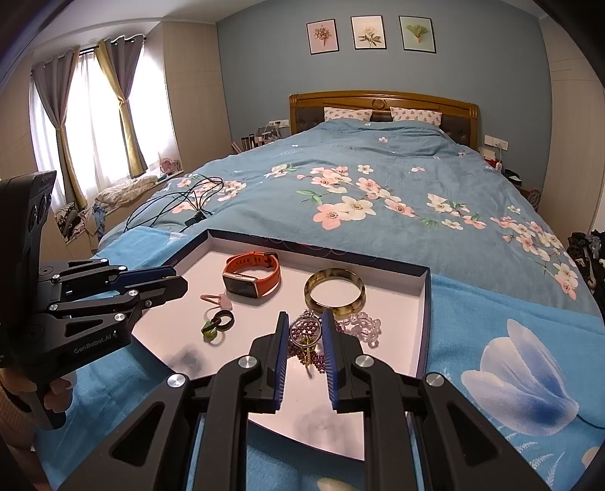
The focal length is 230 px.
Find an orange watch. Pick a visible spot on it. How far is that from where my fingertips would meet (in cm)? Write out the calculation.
Where the fingertips would meet: pixel (305, 325), depth ≈ 12.9 cm
Orange watch: pixel (244, 285), depth ≈ 23.5 cm
Ahead = object depth - fingertip depth = 23.5 - 12.9 = 10.6 cm
Right of the fingertips ≈ -6.2 cm
Down from the fingertips ≈ -1.2 cm
Total distance = sqrt(ahead^2 + right^2 + down^2) = sqrt(10.6^2 + (-6.2)^2 + (-1.2)^2) = 12.3 cm
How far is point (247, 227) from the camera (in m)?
0.505
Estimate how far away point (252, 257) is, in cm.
28.0
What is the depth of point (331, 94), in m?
1.747
